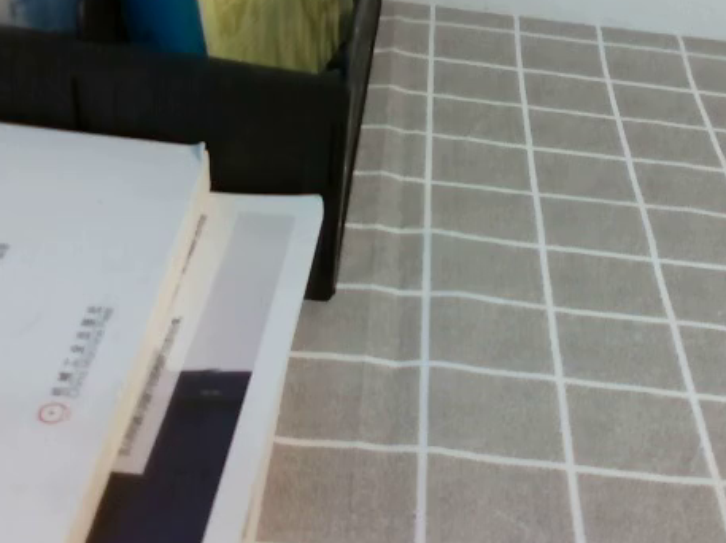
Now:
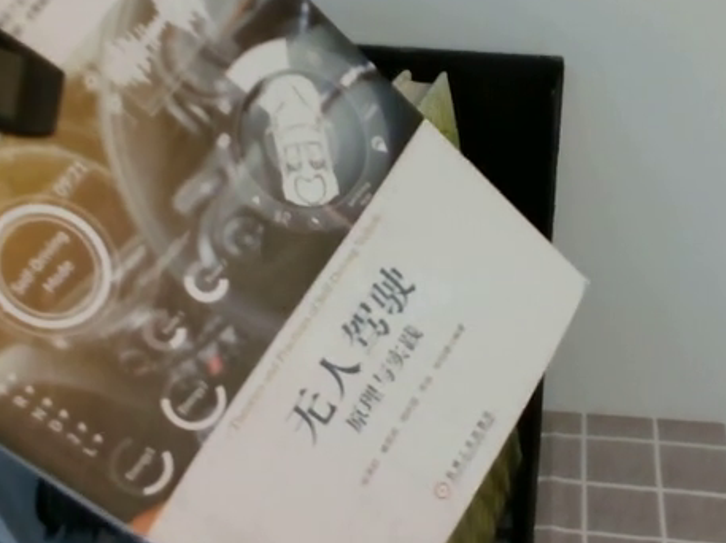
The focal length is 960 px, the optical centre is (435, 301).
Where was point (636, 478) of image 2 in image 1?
[493, 59]
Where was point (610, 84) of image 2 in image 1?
out of view
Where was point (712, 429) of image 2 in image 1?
[581, 28]
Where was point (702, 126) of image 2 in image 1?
out of view
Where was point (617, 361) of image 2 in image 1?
out of view
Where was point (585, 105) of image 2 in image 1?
out of view
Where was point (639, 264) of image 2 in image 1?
out of view
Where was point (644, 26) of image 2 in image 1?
out of view
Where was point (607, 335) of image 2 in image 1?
out of view
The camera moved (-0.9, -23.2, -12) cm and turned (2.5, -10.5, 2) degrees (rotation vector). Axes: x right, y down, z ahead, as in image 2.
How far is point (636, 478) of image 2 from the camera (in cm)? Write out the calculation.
Match in image 1: (493, 59)
Lens distortion: small
Corrected for the turn = (493, 59) rotated by (-2.5, 10.5, -2) degrees = (664, 92)
Parallax in y = 92 − 478 = -386 px
Pixels from centre = 92 − 301 = -209 px
Depth = (focal length × move down − pixels from centre × move ahead) / parallax = (960 × (-23.2) − (-209) × (-12)) / (-386) = (-22272 − 2508) / (-386) = -24780 / (-386) = 64.2 cm
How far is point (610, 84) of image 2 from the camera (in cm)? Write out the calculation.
Match in image 1: out of view, so can't triangulate
Depth by eye ≈ 52.8 cm
